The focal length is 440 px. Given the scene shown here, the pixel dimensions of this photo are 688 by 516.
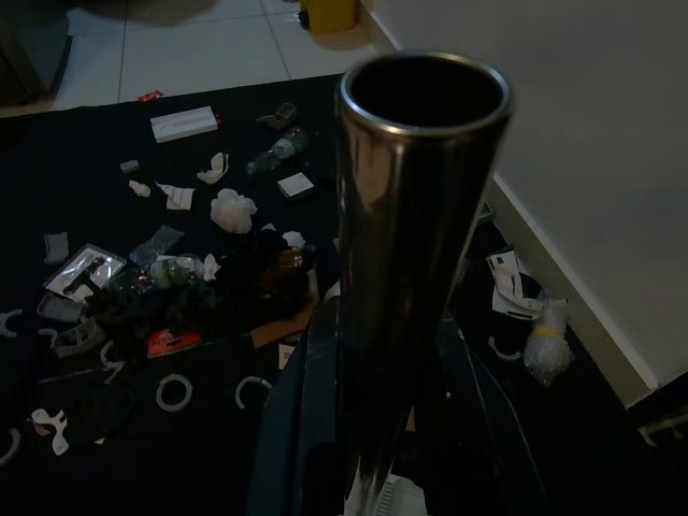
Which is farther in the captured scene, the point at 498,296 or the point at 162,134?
the point at 162,134

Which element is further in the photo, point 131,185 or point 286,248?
point 131,185

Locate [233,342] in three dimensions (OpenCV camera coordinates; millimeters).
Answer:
(-210, 160, 811)

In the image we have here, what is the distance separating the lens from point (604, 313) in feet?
2.46

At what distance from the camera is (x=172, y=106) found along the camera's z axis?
1301 mm

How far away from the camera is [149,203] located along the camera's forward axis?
103.8 cm

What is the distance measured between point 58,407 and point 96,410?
0.07m

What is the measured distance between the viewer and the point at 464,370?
7.4cm

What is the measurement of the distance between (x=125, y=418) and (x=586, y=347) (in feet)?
2.69

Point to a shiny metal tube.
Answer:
(414, 247)

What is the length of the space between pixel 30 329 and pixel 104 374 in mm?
196

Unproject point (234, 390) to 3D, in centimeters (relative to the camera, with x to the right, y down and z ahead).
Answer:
(-19.4, 23.4, 75.5)

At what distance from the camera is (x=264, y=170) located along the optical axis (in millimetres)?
1101

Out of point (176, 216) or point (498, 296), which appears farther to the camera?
point (176, 216)

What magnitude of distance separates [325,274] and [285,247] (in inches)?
4.95

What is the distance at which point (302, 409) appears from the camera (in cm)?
6.7

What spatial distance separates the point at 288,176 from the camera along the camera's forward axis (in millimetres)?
1094

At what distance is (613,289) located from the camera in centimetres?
72.7
